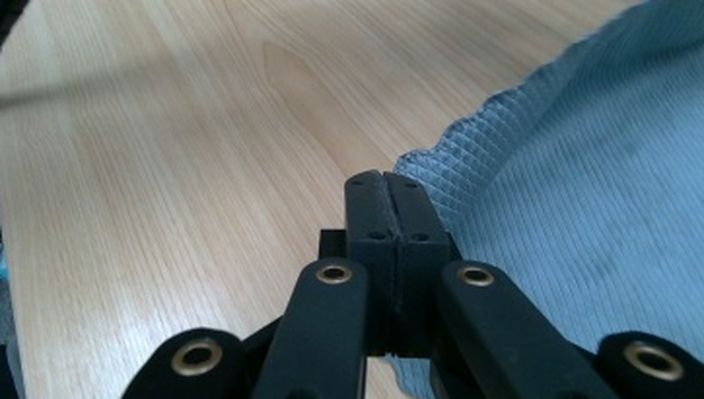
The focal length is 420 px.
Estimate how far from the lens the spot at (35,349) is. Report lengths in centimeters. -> Approximately 13.8 centimeters.
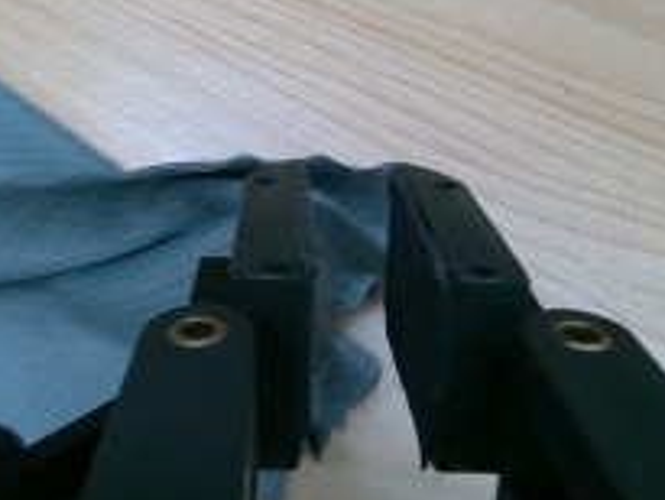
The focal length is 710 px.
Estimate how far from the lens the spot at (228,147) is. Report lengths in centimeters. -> Approximately 15.9 centimeters.
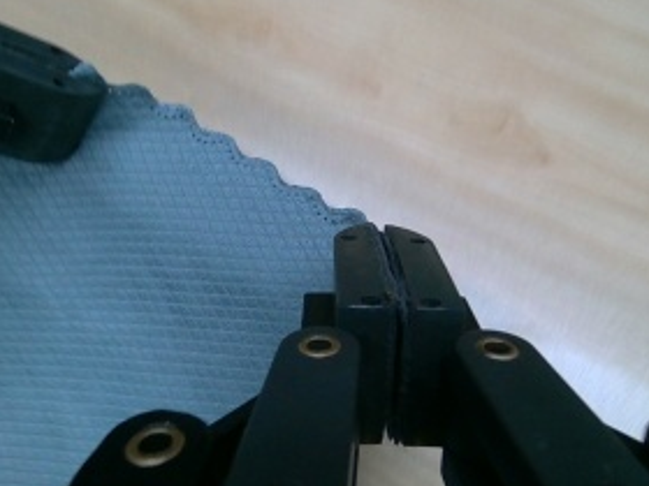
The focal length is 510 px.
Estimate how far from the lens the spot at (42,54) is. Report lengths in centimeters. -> Approximately 10.0 centimeters.
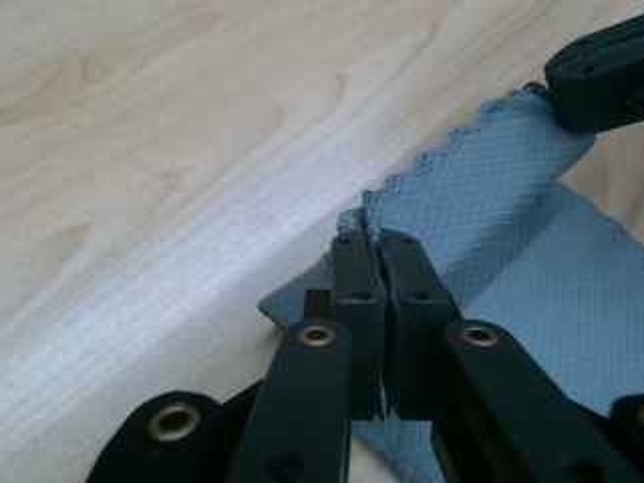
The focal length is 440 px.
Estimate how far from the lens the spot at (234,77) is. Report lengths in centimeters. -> Approximately 17.9 centimeters.
